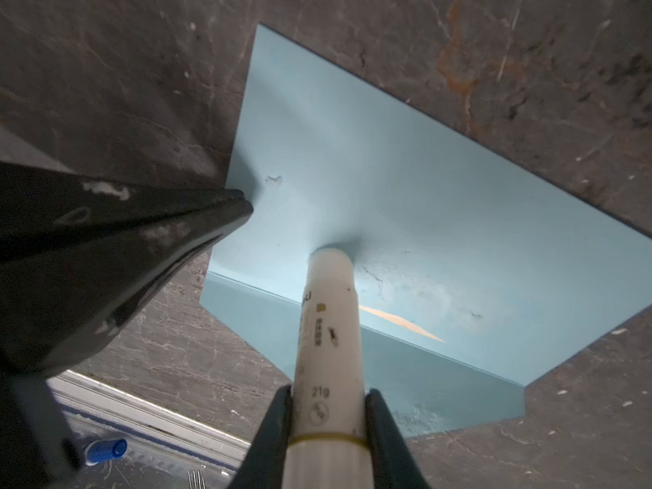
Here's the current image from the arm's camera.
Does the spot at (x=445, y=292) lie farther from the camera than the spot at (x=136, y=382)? No.
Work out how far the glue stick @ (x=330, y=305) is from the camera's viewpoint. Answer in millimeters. 108 mm.
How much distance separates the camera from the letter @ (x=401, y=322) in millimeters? 162 mm.
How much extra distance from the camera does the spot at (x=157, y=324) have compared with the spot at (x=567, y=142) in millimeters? 77 mm.
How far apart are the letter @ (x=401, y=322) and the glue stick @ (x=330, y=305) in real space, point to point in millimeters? 73 mm.
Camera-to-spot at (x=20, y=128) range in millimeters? 117 mm.
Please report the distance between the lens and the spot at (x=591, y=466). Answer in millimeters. 249 mm.
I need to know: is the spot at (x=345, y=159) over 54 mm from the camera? Yes.
